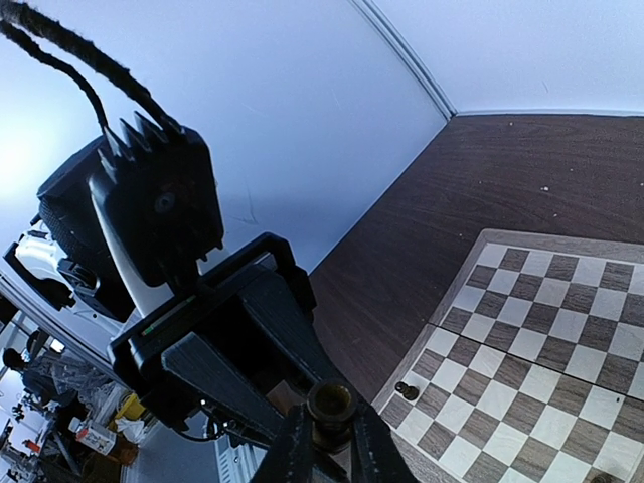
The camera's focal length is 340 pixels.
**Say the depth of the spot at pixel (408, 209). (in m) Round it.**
0.62 m

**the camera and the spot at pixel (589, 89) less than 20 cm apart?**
no

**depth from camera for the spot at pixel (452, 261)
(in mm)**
447 mm

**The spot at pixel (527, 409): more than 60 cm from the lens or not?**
no

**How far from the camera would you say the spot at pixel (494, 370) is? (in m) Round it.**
0.27 m

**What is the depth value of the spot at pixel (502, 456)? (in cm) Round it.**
21 cm

